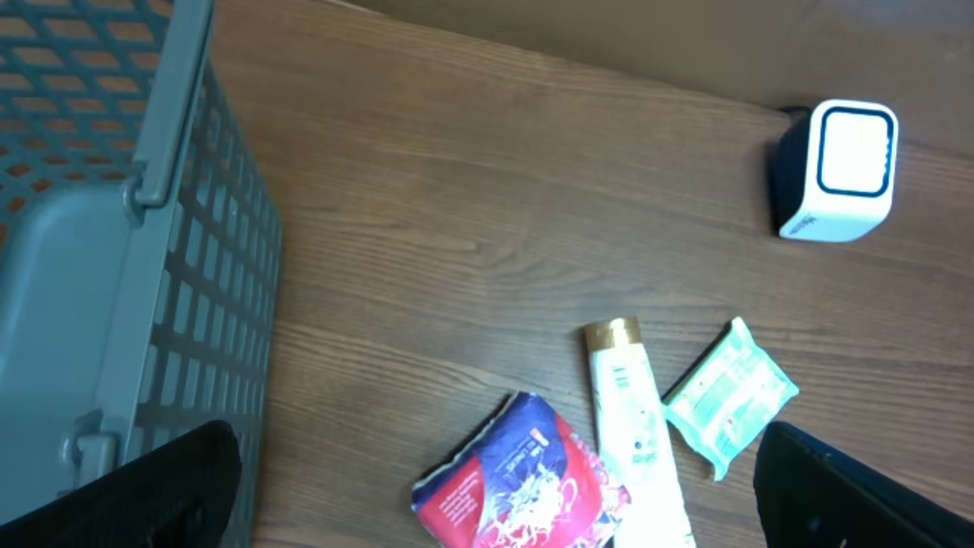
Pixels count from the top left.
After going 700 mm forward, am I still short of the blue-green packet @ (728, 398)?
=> No.
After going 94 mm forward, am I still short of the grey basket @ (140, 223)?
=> Yes.
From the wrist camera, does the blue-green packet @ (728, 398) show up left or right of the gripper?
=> Right.
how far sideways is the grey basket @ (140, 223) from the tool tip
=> Left by 14.7 cm.
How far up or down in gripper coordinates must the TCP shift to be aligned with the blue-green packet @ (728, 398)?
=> Down by 22.5 cm.
